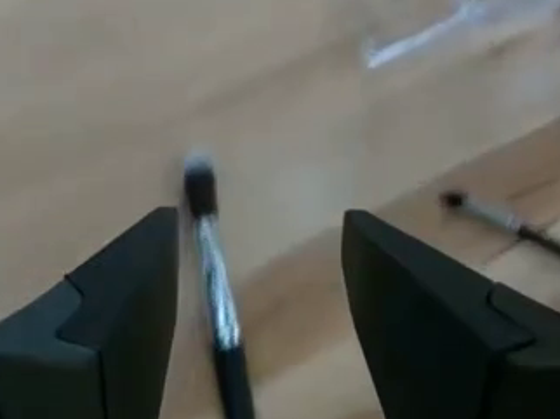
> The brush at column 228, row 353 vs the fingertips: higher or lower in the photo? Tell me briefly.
In the photo, the brush at column 228, row 353 appears lower than the fingertips.
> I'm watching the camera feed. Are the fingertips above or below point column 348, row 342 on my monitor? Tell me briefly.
In the photo, the fingertips are above point column 348, row 342.
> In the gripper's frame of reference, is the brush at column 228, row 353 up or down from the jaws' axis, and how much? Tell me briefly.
Shift 10 centimetres down.
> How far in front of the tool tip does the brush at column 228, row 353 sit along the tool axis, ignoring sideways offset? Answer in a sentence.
For the fingertips to be even with the brush at column 228, row 353, the arm must advance 8 centimetres.
